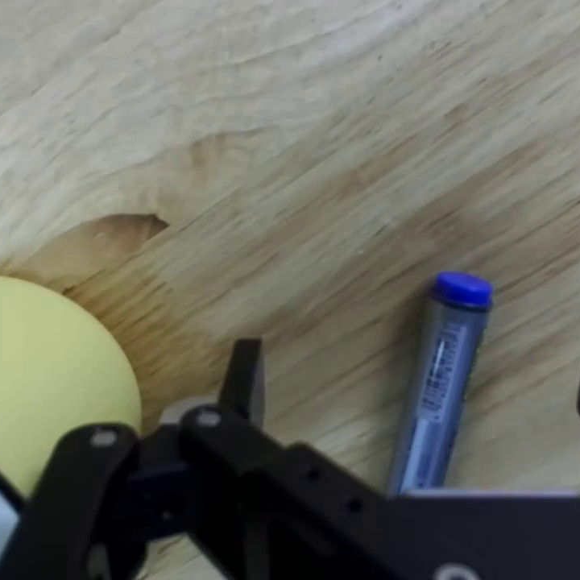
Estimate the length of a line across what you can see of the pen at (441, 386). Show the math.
True size: about 1.5 cm
Endpoints: (414, 380), (465, 392)
Size in the image = sqrt((465 - 414)^2 + (392 - 380)^2) = 52 px
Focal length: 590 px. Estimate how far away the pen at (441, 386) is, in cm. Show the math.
Distance = focal length * true size / size in the image = 590 * 1.5 / 52 = 17.0 cm
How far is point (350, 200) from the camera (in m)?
0.18
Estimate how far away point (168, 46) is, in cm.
16.3
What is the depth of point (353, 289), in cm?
18.6
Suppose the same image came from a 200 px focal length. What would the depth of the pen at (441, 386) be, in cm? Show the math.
Distance = focal length * true size / size in the image = 200 * 1.5 / 52 = 5.8 cm
